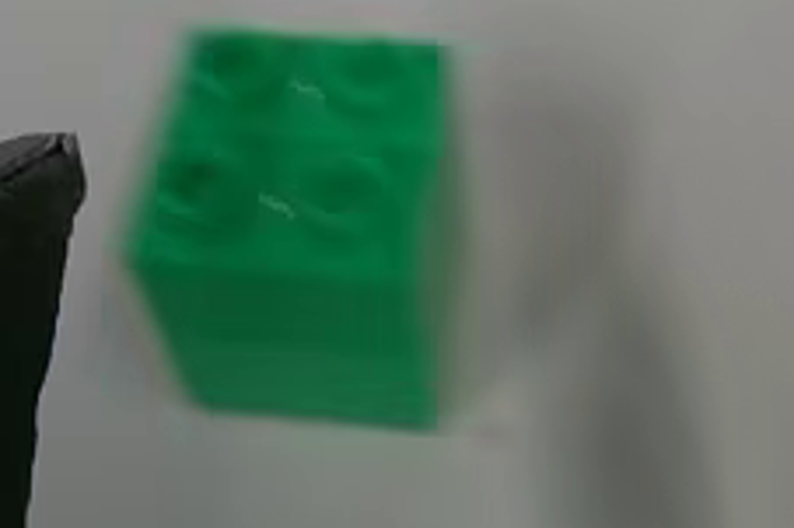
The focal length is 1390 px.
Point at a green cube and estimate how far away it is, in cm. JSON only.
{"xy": [295, 222], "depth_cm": 14.4}
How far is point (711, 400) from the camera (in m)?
0.162
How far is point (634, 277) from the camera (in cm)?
17.3
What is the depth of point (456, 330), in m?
0.171
